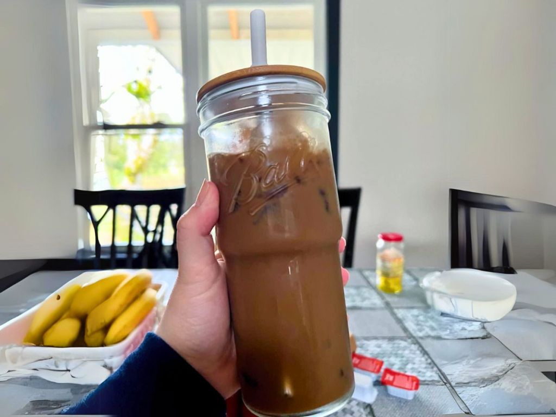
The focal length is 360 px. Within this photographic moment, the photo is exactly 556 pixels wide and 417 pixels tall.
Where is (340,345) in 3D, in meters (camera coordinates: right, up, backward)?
(0.06, -0.13, -0.33)

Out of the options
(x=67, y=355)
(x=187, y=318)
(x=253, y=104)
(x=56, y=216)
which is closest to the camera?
(x=253, y=104)

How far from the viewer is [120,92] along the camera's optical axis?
2.23 ft

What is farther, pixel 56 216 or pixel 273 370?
pixel 56 216

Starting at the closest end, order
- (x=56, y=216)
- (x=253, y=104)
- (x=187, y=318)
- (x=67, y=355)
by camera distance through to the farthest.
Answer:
(x=253, y=104)
(x=187, y=318)
(x=67, y=355)
(x=56, y=216)

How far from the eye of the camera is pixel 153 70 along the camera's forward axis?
27.2 inches

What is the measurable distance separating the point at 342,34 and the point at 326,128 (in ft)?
1.45

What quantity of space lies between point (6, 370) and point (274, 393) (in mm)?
491

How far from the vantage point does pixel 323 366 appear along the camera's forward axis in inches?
12.6

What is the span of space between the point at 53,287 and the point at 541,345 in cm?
90

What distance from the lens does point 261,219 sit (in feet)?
0.98

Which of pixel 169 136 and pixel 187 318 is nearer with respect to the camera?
pixel 187 318

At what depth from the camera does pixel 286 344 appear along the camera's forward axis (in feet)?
1.02

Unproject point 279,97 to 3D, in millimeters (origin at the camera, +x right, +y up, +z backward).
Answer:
(1, 95, -306)

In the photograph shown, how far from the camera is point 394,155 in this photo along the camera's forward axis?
0.74 meters

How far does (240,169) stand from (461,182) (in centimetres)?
59

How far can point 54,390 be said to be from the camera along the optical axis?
0.55 m

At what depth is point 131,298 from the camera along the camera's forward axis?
0.66 m

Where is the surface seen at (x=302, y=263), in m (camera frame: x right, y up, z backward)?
(0.02, -0.05, -0.31)

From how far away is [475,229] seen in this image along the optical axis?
0.73 meters

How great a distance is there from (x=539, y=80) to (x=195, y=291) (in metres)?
0.71

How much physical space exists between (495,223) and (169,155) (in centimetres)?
67

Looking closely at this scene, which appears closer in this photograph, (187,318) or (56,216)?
(187,318)
